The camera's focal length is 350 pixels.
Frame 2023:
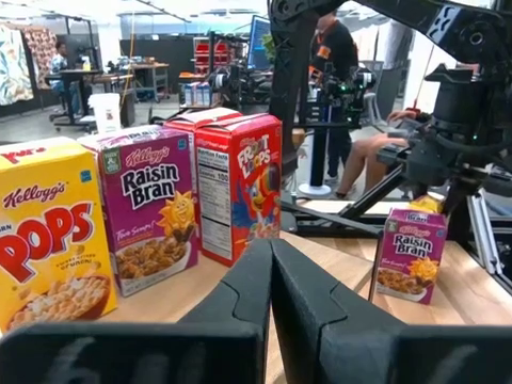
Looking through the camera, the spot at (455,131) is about 452 mm away.
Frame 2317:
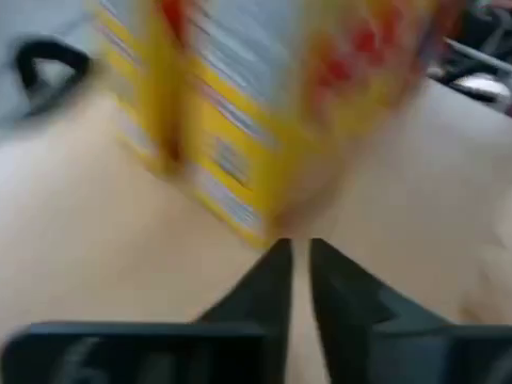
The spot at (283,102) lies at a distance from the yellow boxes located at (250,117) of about 12 mm.
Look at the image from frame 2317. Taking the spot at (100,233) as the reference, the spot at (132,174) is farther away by 24 mm.
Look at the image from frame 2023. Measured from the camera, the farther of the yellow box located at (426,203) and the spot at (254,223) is the yellow box located at (426,203).
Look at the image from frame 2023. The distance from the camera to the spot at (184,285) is 284 mm.
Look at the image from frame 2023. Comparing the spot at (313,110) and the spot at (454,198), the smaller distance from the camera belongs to the spot at (454,198).
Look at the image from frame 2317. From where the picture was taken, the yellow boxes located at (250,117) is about 115 mm away.
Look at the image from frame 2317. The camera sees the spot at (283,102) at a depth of 109 mm.
